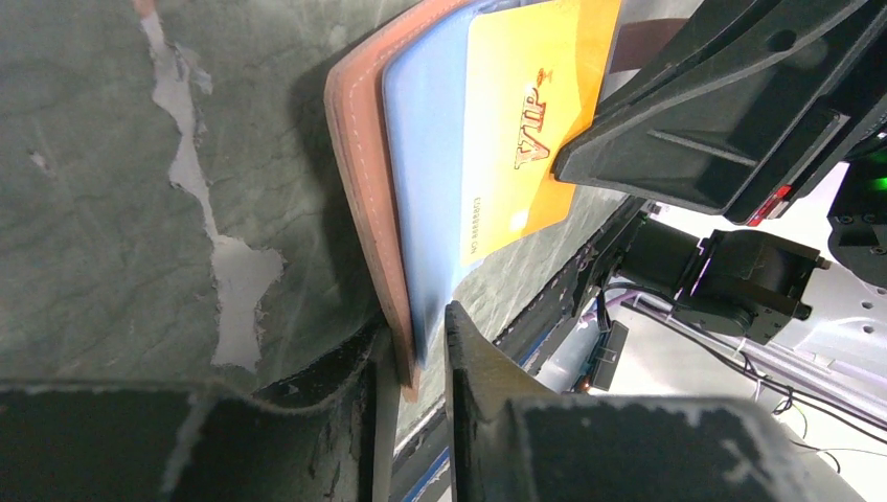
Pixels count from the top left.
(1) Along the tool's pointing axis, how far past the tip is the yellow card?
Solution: Approx. 42 mm.
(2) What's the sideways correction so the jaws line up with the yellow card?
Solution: 32 mm right.
